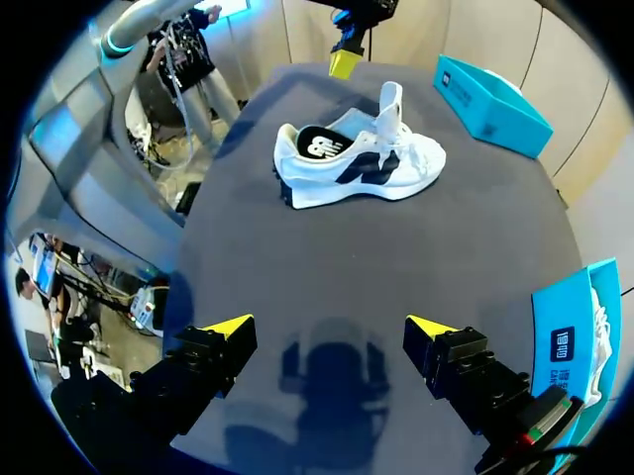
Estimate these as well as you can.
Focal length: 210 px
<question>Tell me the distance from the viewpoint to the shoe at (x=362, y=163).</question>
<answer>10.4 inches</answer>
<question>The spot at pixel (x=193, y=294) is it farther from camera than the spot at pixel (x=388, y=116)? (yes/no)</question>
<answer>yes</answer>
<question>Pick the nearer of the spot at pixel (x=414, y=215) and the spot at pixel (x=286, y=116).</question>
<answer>the spot at pixel (x=414, y=215)</answer>
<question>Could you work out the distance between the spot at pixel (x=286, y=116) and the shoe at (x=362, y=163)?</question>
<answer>12.6 inches</answer>
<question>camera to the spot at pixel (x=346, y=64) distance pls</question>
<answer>6.8 inches</answer>
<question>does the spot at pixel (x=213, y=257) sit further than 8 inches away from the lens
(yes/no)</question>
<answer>yes</answer>
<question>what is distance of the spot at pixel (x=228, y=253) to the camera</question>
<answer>11.8 inches</answer>
